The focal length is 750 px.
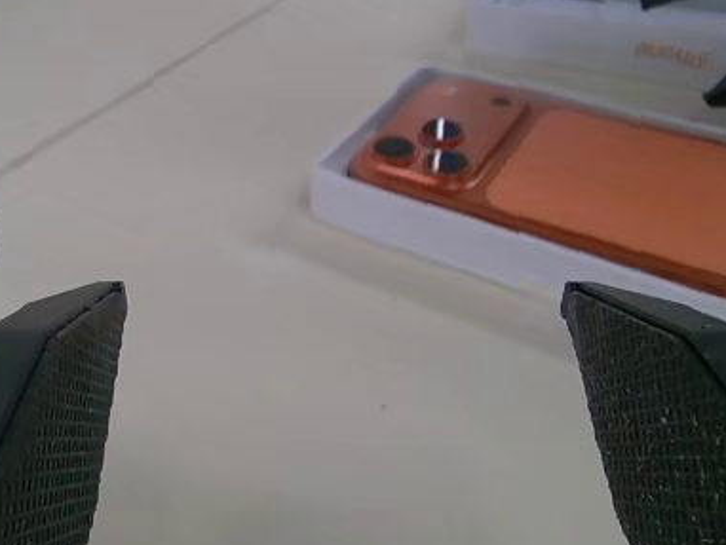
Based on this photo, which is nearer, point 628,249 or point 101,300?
point 101,300

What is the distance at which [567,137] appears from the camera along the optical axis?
0.863 feet

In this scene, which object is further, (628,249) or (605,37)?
(605,37)

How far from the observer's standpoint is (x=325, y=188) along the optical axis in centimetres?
24.9

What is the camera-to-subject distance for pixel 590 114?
0.275 m

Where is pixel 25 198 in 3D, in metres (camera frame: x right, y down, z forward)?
(-0.125, -0.027, 0.265)

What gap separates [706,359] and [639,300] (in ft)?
0.060

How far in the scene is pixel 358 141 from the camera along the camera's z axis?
0.266m

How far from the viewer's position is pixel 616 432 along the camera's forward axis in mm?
94

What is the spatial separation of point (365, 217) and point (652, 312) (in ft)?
0.539

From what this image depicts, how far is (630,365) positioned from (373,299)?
0.469 feet

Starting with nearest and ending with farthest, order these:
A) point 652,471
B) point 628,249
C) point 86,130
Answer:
1. point 652,471
2. point 628,249
3. point 86,130

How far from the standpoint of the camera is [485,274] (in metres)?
0.238

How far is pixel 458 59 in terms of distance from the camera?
35.4 centimetres

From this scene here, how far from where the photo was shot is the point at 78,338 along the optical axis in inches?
3.17

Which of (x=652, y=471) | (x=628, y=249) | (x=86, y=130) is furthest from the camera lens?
(x=86, y=130)

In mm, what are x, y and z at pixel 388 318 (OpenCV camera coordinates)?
(7, 13, 224)

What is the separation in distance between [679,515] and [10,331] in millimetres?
71

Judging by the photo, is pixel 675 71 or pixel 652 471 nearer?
pixel 652 471

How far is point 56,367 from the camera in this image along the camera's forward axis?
7.3cm

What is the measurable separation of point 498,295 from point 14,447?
0.185 meters

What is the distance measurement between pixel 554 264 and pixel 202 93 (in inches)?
7.05

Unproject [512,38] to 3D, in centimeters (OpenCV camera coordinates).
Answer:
(6.9, -10.9, 35.4)
